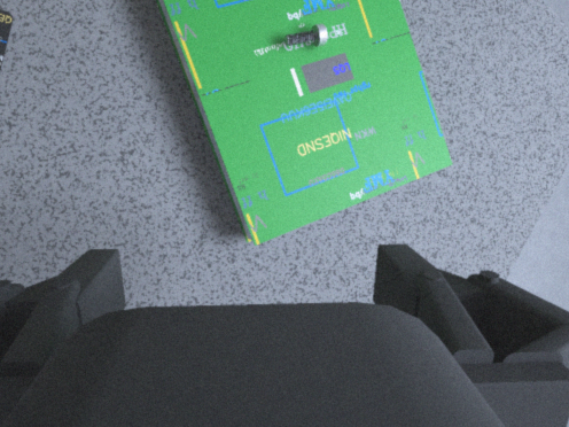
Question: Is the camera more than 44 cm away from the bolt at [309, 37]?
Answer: No

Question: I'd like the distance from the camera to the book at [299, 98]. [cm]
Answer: About 21.9 cm

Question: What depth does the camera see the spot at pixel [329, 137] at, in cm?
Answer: About 22.5 cm

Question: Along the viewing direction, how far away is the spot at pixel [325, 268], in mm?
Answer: About 249 mm

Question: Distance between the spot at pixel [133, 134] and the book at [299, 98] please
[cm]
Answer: About 9.5 cm

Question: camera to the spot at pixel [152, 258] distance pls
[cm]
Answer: About 21.7 cm

